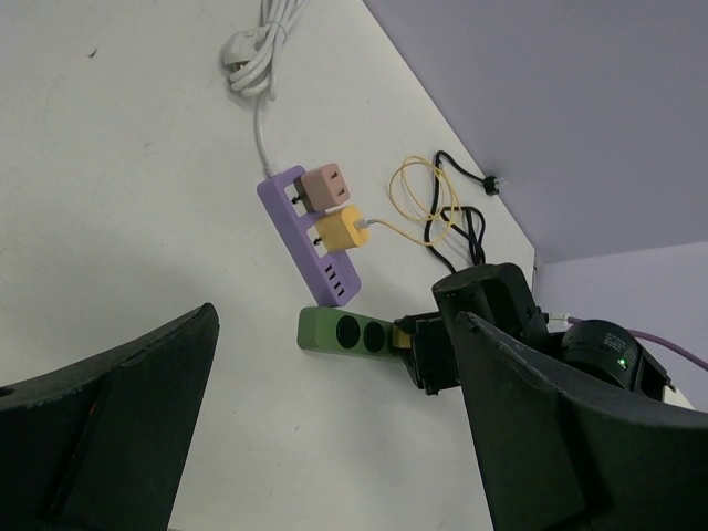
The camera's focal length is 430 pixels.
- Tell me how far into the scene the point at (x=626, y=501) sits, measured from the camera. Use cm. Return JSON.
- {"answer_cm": 6.1}
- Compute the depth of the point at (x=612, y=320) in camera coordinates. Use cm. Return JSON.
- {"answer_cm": 91.6}
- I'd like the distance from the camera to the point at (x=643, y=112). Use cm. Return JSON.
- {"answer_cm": 66.9}
